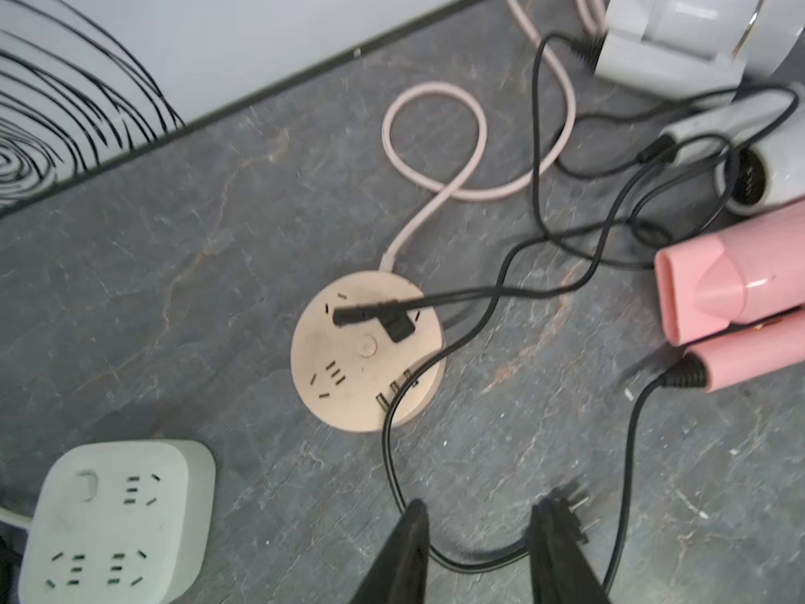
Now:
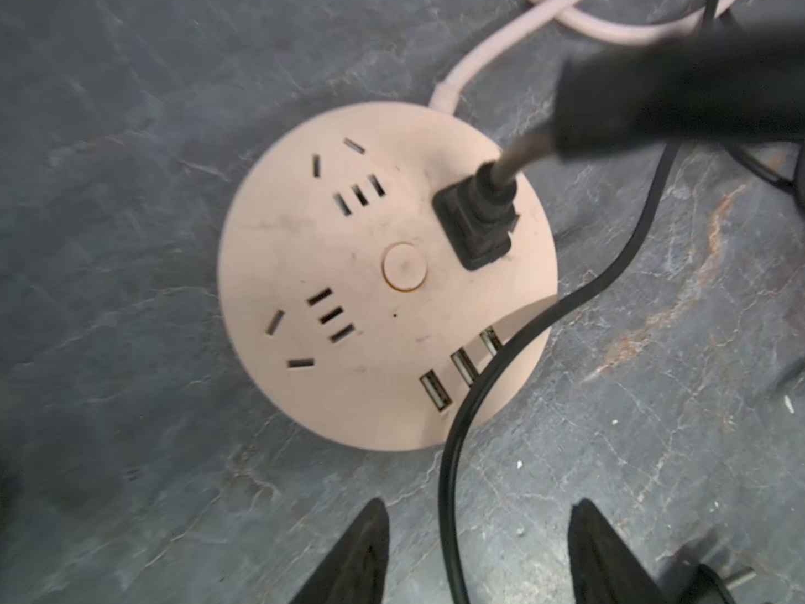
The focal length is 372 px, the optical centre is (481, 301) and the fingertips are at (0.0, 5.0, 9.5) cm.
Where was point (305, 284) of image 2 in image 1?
[324, 360]
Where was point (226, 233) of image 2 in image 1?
[293, 344]
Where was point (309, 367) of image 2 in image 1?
[328, 397]
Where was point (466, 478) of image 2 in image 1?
[415, 452]
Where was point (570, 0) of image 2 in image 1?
[456, 186]
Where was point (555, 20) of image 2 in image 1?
[449, 198]
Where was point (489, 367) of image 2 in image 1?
[403, 387]
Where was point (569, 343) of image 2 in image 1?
[471, 372]
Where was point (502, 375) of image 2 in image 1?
[414, 391]
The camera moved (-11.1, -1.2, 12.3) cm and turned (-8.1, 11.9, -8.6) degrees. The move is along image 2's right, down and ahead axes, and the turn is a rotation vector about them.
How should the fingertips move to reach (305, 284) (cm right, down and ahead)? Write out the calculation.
Match in image 1: (324, 360)
Lens distortion: small
Without the rotation = (324, 360) rotated by (8.1, -11.9, 8.6) degrees = (221, 278)
Disparity in x = 221 - 305 = -84 px
Pixels from centre = 221 - 481 = -260 px
Depth = (focal length × move right - pixels from centre × move ahead) / disparity = (372 × (-11.1) - (-260) × 12.3) / (-84) = (-4129.2 - (-3198)) / (-84) = -931.2 / (-84) = 11.1 cm
Right of the camera = (x - centre x) × depth / focal length = (305 - 481) × 11.1 / 372 = -5.3 cm
Down from the camera = (y - centre y) × depth / focal length = (284 - 301) × 11.1 / 372 = -0.5 cm
From the fingertips = (right, down, depth) - fingertips = (-5.3, -0.5, 11.1) - (0.0, 5.0, 9.5) = (-5.3, -5.5, 1.6) cm
Between the fingers? no
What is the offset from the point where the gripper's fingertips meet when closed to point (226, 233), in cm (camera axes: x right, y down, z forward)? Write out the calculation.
Match in image 1: (293, 344)
Lens distortion: small, but non-square pixels can throw off triangulation
Estimated depth ≈ 11.2 cm
Right of the camera = (x - centre x) × depth / focal length = (226 - 481) × 11.2 / 372 = -7.7 cm
Down from the camera = (y - centre y) × depth / focal length = (233 - 301) × 11.2 / 372 = -2.0 cm
From the fingertips = (right, down, depth) - fingertips = (-7.7, -2.0, 11.2) - (0.0, 5.0, 9.5) = (-7.7, -7.0, 1.7) cm
Between the fingers? no
